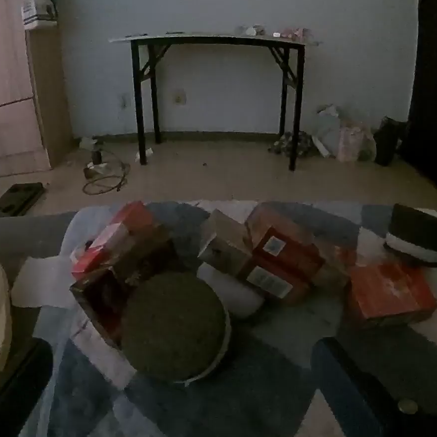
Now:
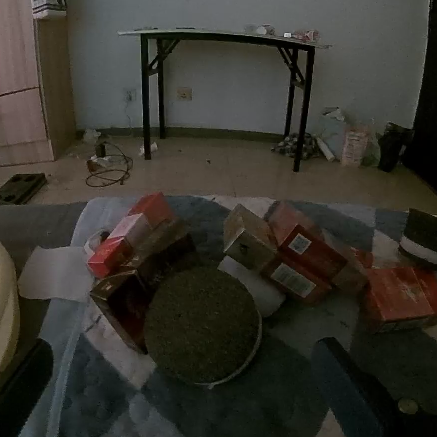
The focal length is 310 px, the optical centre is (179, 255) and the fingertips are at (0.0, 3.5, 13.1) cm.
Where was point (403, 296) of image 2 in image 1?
[387, 293]
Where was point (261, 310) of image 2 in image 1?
[234, 311]
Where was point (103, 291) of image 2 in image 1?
[84, 297]
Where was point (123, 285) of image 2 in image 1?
[104, 291]
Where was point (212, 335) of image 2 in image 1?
[185, 335]
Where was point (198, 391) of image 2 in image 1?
[179, 391]
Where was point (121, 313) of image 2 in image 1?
[105, 318]
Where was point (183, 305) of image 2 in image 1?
[156, 307]
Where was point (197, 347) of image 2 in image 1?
[171, 346]
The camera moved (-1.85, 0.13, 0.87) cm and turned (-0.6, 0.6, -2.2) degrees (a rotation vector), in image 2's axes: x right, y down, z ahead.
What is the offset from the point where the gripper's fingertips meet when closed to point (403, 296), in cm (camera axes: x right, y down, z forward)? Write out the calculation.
Match in image 1: (387, 293)
Lens distortion: too large to triangulate
Depth ≈ 22.0 cm
Right of the camera ≈ 19.8 cm
Down from the camera ≈ 3.6 cm
From the fingertips = (right, down, depth) - fingertips = (19.8, 3.6, 22.0) - (0.0, 3.5, 13.1) = (19.8, 0.1, 8.9) cm
Between the fingers? no
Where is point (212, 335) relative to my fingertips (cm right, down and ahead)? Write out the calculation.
Match in image 1: (185, 335)
Lens distortion: small
Corrected for the turn = (185, 335) rotated by (0.6, -0.6, 2.2) degrees = (179, 332)
Disparity in x = 179 - 212 = -33 px
Pixels from centre = 179 - 179 = 0 px
Depth = (focal length · move right - pixels from centre · move ahead) / disparity = (310 · (-1.85) - 0 · 0.87) / (-33) = (-573.5 - 0) / (-33) = -573.5 / (-33) = 17.4 cm
Right of the camera = (x - centre x) · depth / focal length = (212 - 179) · 17.4 / 310 = 1.9 cm
Down from the camera = (y - centre y) · depth / focal length = (335 - 255) · 17.4 / 310 = 4.5 cm
From the fingertips = (right, down, depth) - fingertips = (1.9, 4.5, 17.4) - (0.0, 3.5, 13.1) = (1.9, 1.0, 4.3) cm
Between the fingers? no
